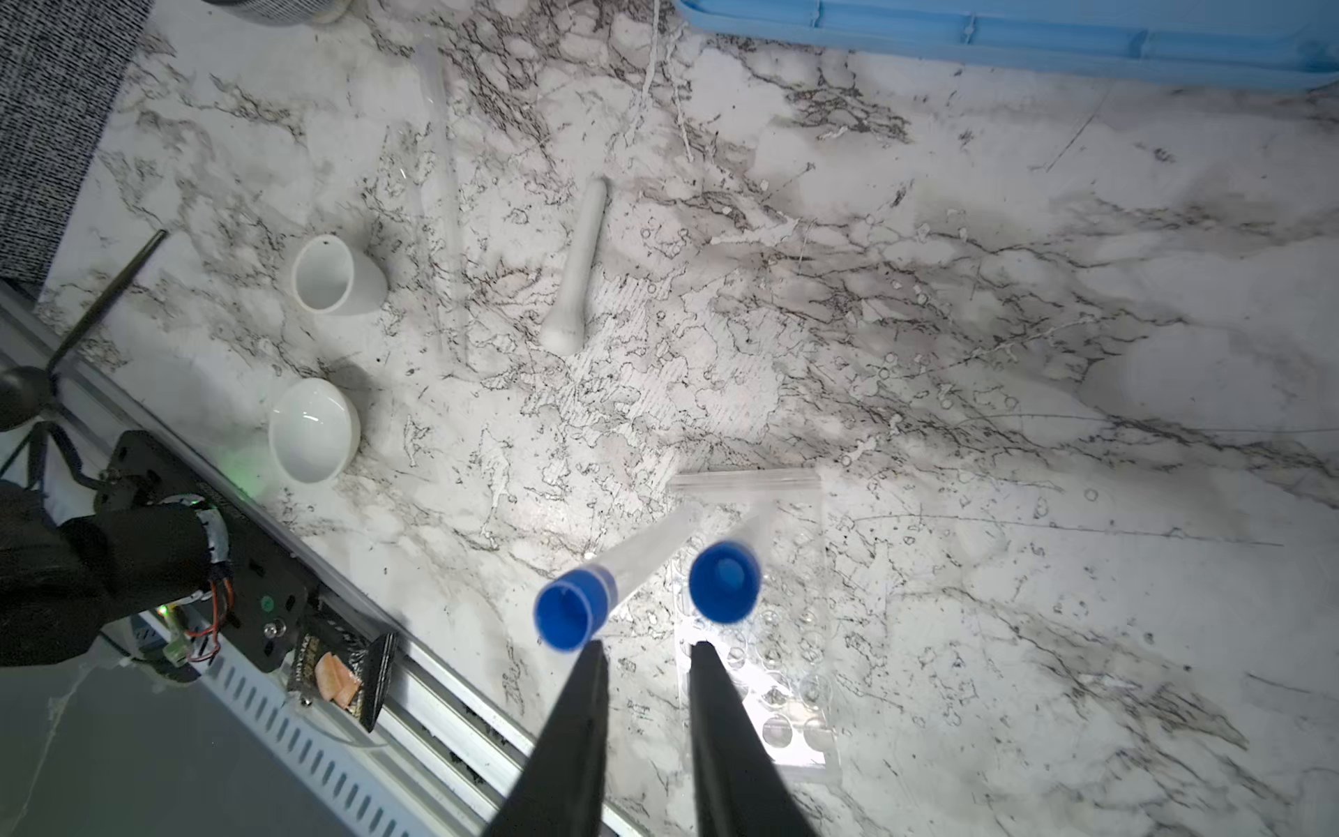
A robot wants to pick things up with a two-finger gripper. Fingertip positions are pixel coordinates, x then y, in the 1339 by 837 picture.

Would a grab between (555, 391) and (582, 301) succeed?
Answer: No

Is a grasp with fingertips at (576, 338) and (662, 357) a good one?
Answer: No

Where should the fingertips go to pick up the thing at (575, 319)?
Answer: [[554, 268], [610, 275]]

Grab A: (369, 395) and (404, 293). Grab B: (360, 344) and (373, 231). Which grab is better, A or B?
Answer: B

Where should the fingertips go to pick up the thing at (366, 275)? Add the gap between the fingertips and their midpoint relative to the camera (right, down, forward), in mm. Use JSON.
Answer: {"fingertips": [[347, 338], [373, 234]], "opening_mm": 66, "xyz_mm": [-189, -71, 307]}

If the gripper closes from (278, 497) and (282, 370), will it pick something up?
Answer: No

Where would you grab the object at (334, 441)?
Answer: [[330, 363], [333, 499]]

